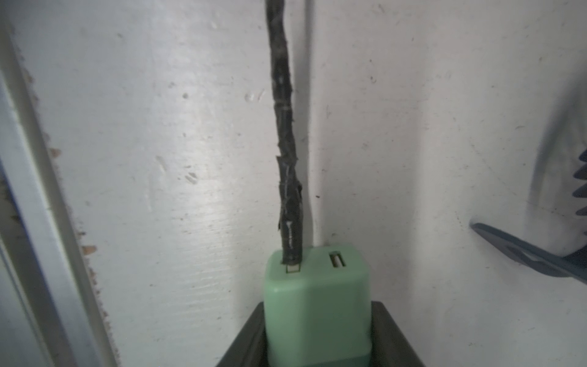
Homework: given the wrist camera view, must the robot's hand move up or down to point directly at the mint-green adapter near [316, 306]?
up
